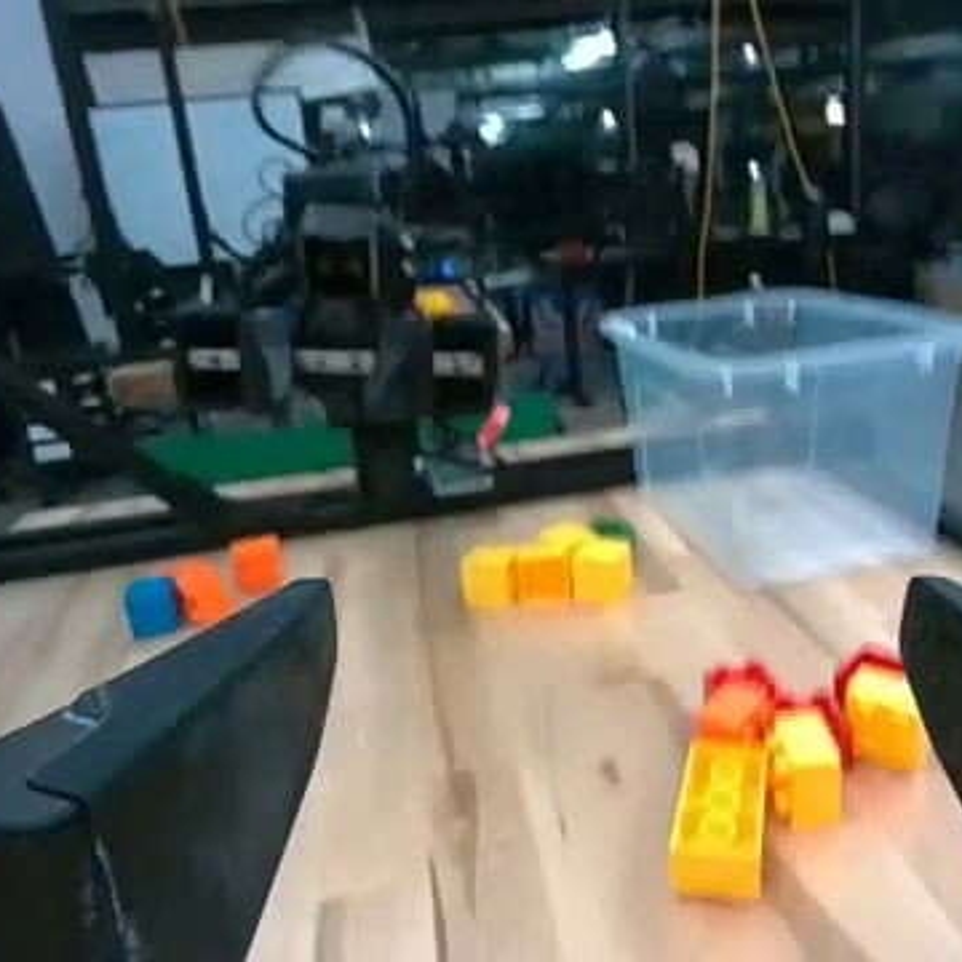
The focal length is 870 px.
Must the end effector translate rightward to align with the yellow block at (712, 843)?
yes
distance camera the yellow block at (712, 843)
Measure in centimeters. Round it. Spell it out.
thirty-one centimetres
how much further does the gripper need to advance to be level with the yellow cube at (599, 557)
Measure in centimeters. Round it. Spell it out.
forty centimetres
